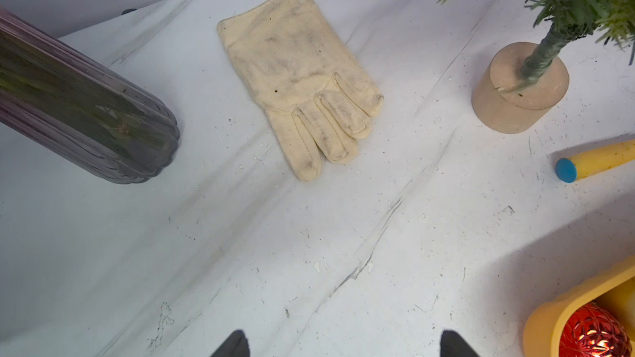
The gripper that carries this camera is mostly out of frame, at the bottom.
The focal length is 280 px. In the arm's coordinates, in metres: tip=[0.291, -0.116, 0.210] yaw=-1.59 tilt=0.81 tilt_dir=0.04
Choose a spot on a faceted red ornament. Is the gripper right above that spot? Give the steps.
Faceted red ornament: pixel (593, 342)
Where the gripper would land: (361, 311)
Error right in the image ≈ 0.185 m
Error up in the image ≈ -0.020 m
Image right, in the arm's axes = (cos(yaw), sin(yaw)) = (cos(-1.59), sin(-1.59)) = (-0.019, -1.000)
Image up, in the arm's axes = (-sin(yaw), cos(yaw)) = (1.000, -0.019)
Move = error right × image right + error up × image up = 0.185 × (-0.019, -1.000) + (-0.020) × (1.000, -0.019) = (-0.024, -0.185) m
Target = tip + move = (0.291, -0.116) + (-0.024, -0.185) = (0.267, -0.301) m
Distance to move = √((-0.024)² + (-0.185)²) = 0.187 m
Lined up (within 0.02 m)? 0.187 ≥ 0.02, so no
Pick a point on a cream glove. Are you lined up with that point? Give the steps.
Cream glove: pixel (319, 98)
Where the gripper would land: (361, 311)
Error right in the image ≈ -0.046 m
Error up in the image ≈ 0.225 m
Image right, in the arm's axes = (cos(yaw), sin(yaw)) = (cos(-1.59), sin(-1.59)) = (-0.019, -1.000)
Image up, in the arm's axes = (-sin(yaw), cos(yaw)) = (1.000, -0.019)
Move = error right × image right + error up × image up = -0.046 × (-0.019, -1.000) + 0.225 × (1.000, -0.019) = (0.226, 0.042) m
Target = tip + move = (0.291, -0.116) + (0.226, 0.042) = (0.517, -0.074) m
Distance to move = √(0.226² + 0.042²) = 0.230 m
Lined up (within 0.02 m)? 0.230 ≥ 0.02, so no
